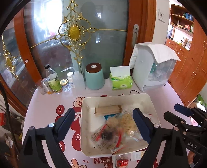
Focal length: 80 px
At its longest, the round mint-green jar at (95,78) measures roughly 0.161 m.
The round mint-green jar at (95,78) has a width of 0.102 m.
The estimated distance from the cloth cover at (163,52) to the white square plastic tray at (85,116) is 0.478 m.
Relative to the camera, the white square plastic tray at (85,116) sits at a depth of 0.322 m.
Seen from the camera, the round mint-green jar at (95,78) lies at a depth of 0.424 m.
